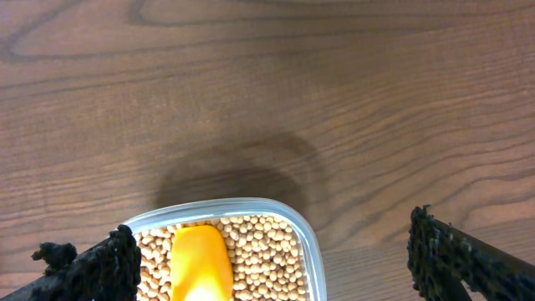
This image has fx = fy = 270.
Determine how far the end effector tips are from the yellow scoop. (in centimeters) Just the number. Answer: 10.3
